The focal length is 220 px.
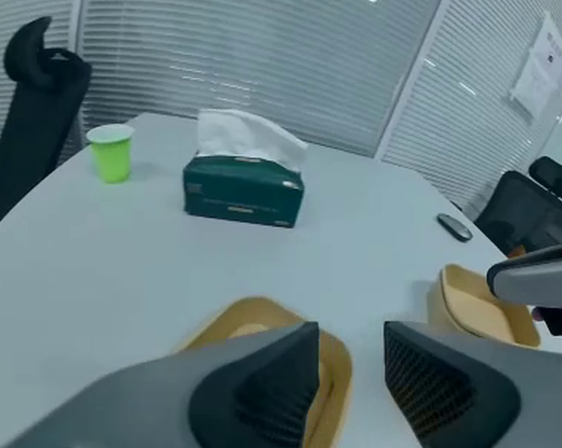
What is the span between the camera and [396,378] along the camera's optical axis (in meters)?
0.076

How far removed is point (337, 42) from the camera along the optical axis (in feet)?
1.732

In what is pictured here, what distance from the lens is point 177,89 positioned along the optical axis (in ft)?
1.988

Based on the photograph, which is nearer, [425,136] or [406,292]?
[406,292]

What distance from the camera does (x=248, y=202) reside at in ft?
1.002

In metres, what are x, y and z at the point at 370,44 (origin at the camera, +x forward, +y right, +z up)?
(0.524, 0.238, 0.551)

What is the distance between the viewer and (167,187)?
36.1cm

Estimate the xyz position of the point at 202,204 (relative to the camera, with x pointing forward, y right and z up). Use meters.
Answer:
(0.305, -0.105, 0.026)

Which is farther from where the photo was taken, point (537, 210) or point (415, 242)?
point (537, 210)

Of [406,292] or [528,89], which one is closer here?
[406,292]

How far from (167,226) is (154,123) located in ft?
1.433

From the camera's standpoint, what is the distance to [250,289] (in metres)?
0.246

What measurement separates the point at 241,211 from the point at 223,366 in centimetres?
26.0

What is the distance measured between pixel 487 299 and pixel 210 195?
0.448 m

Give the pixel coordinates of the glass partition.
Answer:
(313, 21)

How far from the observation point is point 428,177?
2.685 ft

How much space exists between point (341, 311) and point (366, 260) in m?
0.105

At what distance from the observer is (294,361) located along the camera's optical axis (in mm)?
79
